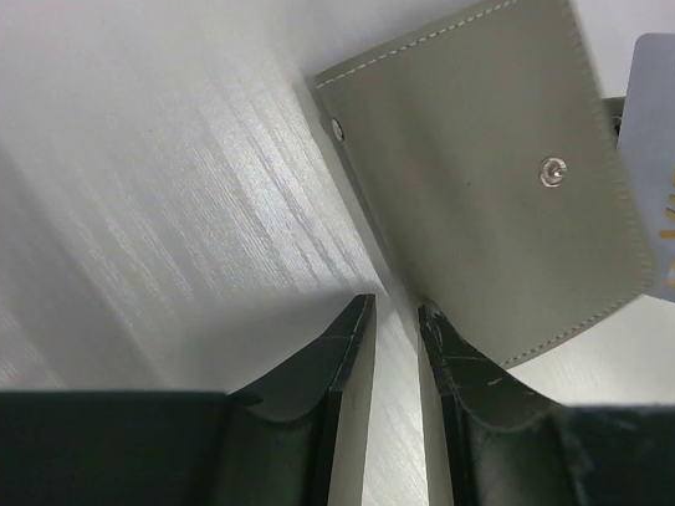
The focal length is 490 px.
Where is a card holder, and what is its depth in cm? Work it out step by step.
Location: (472, 129)
Endpoints: (432, 24), (568, 338)
Apparent size = sqrt((568 - 432)**2 + (338 - 24)**2) = 342 px
True size ~ 10.5 cm
Distance from the camera = focal length * true size / apparent size = 490 * 10.5 / 342 = 15.0 cm
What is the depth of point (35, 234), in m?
0.107
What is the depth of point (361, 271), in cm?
15.1
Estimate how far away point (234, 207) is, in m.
0.130
